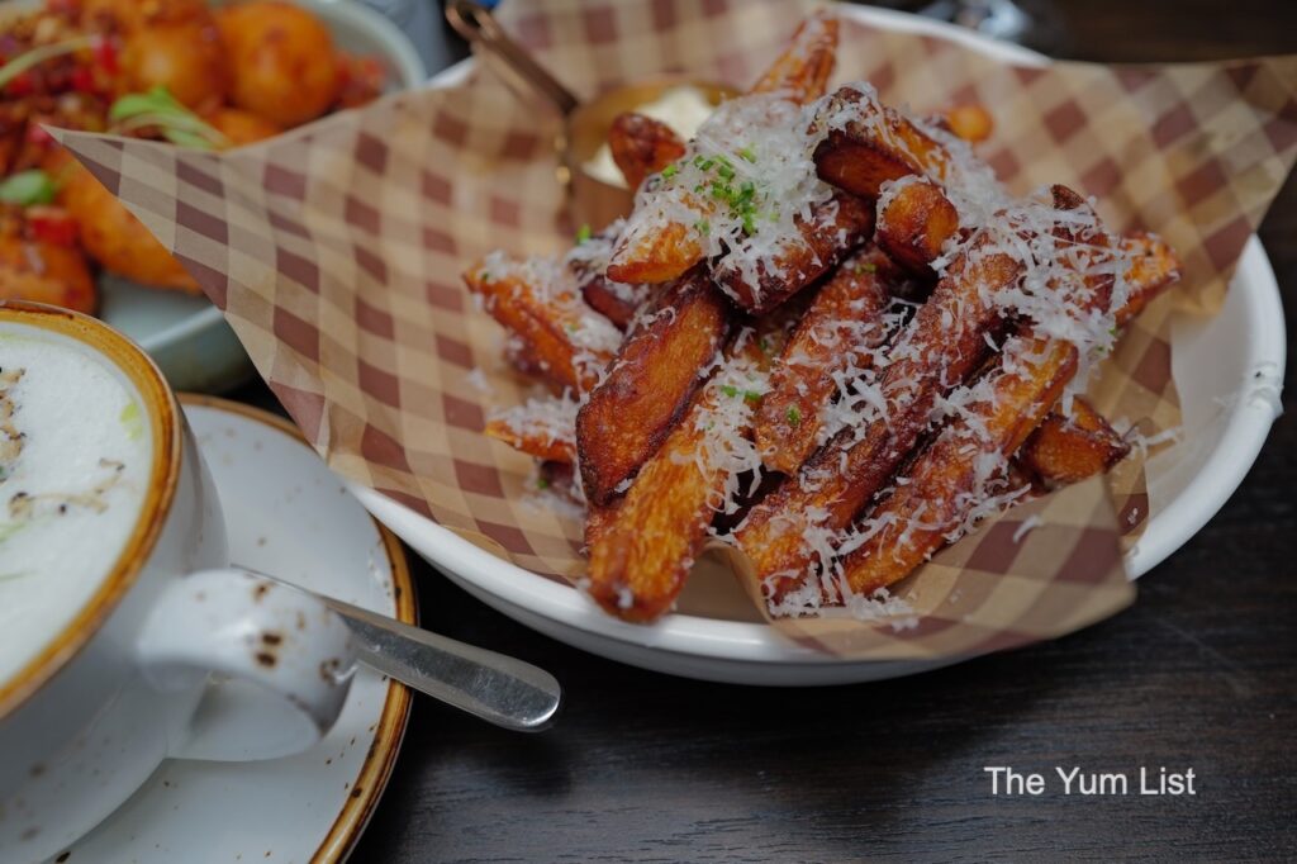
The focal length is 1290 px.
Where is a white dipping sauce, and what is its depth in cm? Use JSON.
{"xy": [663, 112], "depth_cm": 39.4}
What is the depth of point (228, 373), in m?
0.360
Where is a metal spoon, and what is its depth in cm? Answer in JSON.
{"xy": [449, 668], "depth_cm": 26.4}
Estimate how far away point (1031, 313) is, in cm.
25.0
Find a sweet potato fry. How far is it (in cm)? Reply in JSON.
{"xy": [903, 417], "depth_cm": 25.4}
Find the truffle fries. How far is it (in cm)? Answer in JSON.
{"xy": [813, 365], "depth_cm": 26.2}
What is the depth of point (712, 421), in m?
0.261
